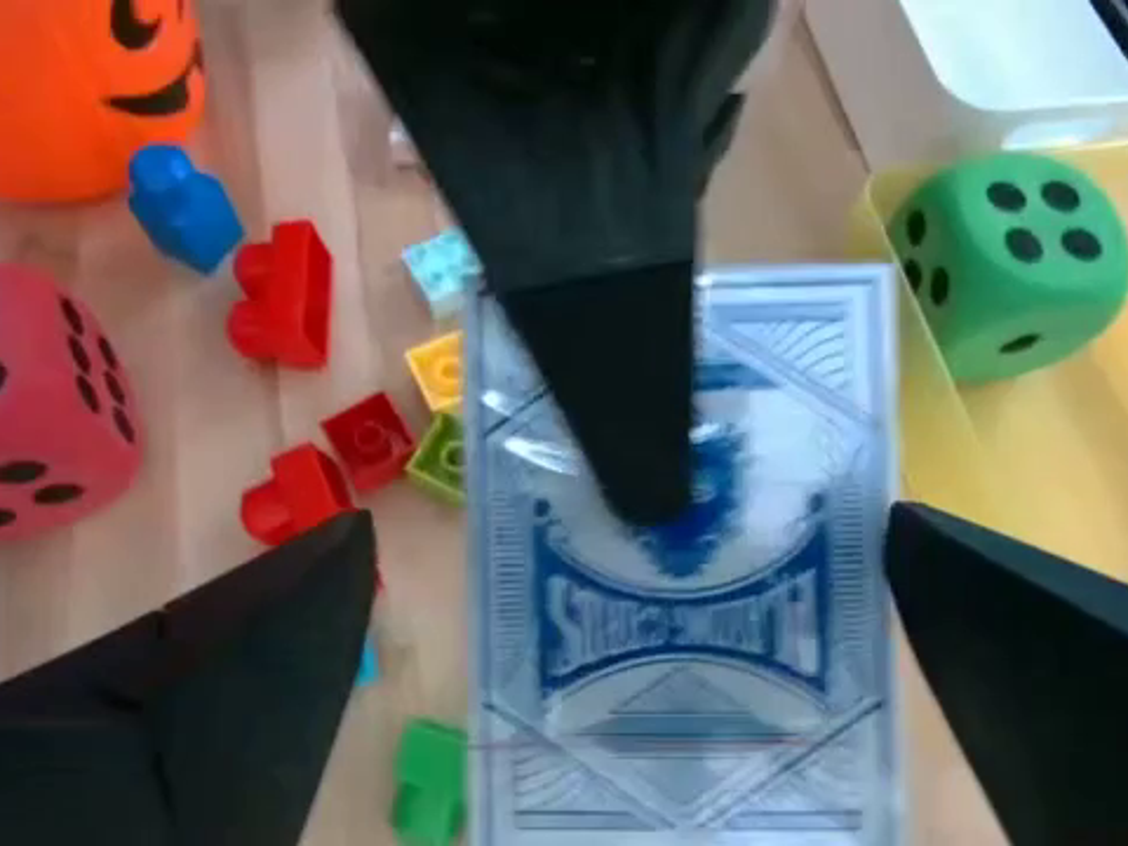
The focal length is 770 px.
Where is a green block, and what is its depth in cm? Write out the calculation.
Position in the image: (435, 466)
Edge pixels: (434, 417), (434, 494)
Apparent span = 494 − 417 = 77 px
Actual span ≈ 3.3 cm
Distance from the camera = focal length × actual span ÷ apparent span = 770 × 3.3 ÷ 77 = 33.0 cm
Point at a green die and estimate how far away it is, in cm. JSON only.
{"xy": [1006, 233], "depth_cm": 31.6}
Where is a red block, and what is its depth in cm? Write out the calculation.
Position in the image: (280, 318)
Edge pixels: (276, 361), (285, 223)
Apparent span = √((285 − 276)² + (361 − 223)²) = 138 px
Actual span ≈ 6.5 cm
Distance from the camera = focal length × actual span ÷ apparent span = 770 × 6.5 ÷ 138 = 36.3 cm
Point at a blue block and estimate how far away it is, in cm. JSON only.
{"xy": [182, 203], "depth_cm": 33.9}
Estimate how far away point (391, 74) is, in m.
0.098
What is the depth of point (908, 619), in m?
0.101
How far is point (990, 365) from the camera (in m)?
0.355
